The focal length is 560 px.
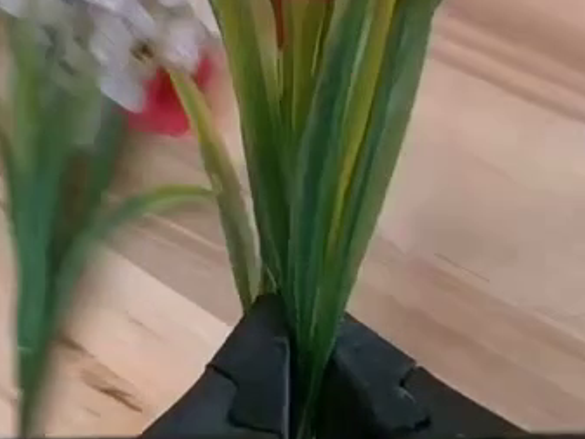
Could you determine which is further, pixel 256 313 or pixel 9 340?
pixel 9 340

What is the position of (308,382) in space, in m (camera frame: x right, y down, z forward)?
(0.002, 0.026, 0.089)

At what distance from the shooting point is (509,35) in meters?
0.153

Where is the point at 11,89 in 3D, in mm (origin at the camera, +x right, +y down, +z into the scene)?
(-127, -59, 244)

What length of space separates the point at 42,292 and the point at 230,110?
0.115 m

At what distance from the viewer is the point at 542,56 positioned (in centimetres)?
15.0

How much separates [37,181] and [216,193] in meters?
0.091

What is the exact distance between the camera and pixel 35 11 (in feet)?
0.746

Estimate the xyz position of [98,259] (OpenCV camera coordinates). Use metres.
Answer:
(-0.079, 0.016, 0.223)

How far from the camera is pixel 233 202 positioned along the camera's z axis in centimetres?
19.4

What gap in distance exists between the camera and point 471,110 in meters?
0.158

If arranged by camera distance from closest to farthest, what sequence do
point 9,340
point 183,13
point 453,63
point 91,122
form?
point 453,63
point 183,13
point 91,122
point 9,340

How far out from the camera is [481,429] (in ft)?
0.196

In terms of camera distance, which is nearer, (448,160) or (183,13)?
(448,160)

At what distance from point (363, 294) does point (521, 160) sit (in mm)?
58

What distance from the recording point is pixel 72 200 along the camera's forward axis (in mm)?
227

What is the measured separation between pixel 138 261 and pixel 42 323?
0.191 feet

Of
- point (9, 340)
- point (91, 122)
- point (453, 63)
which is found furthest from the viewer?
point (9, 340)

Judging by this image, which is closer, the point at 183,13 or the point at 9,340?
the point at 183,13

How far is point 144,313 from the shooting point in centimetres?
21.3

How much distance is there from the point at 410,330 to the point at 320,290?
83 millimetres

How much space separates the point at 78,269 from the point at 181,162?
0.069m

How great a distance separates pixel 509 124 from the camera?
154 mm
